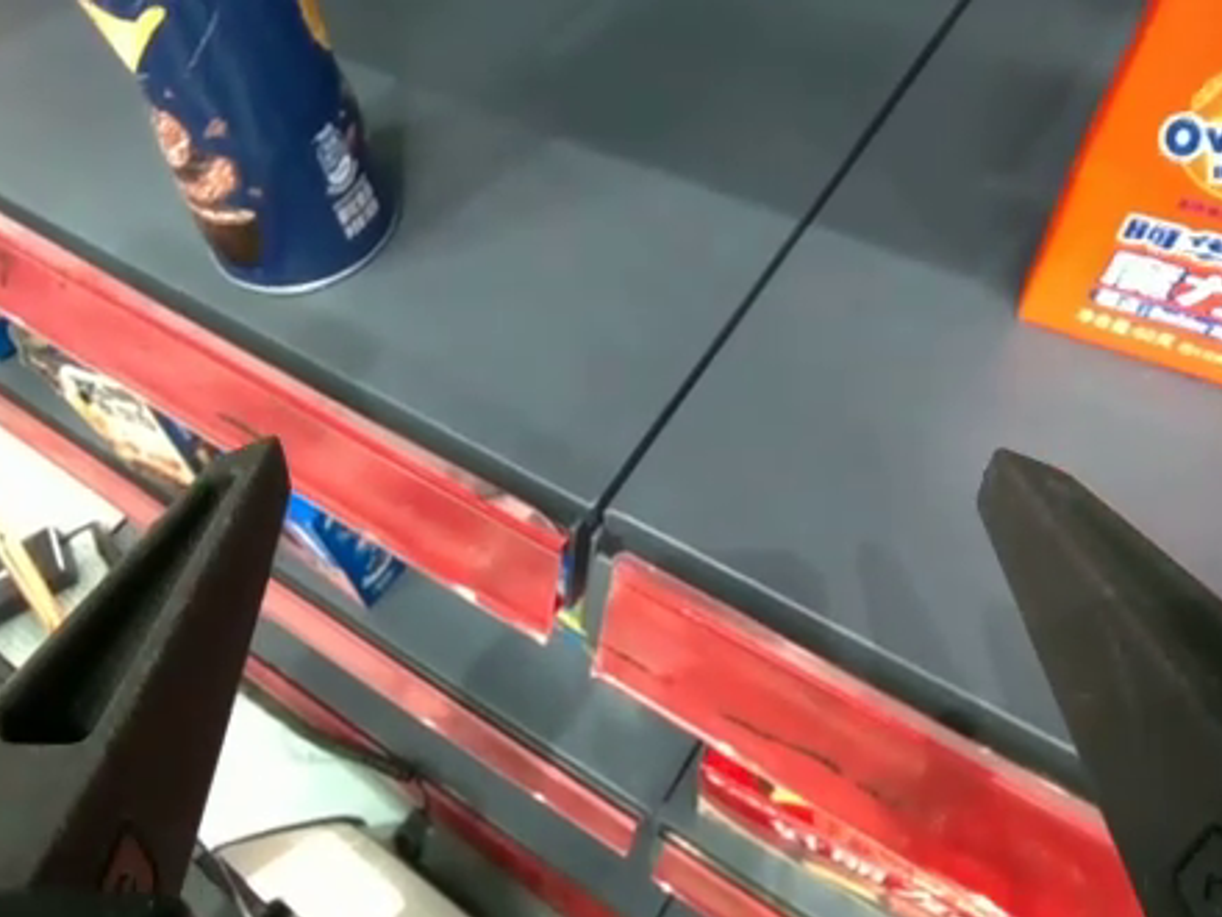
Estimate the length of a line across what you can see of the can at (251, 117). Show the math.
Real size ≈ 5.7 cm
Endpoints: (167, 162), (341, 71)
Size in the image = √((341 − 167)² + (162 − 71)²) = 196 px
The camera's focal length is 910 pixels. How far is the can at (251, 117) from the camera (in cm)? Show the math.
Distance = focal length × real size ÷ size in the image = 910 × 5.7 ÷ 196 = 26.5 cm
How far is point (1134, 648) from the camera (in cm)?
9.0
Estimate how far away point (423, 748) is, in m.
1.039
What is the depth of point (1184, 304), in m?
0.230
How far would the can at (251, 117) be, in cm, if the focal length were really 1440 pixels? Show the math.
Distance = focal length × real size ÷ size in the image = 1440 × 5.7 ÷ 196 = 41.9 cm
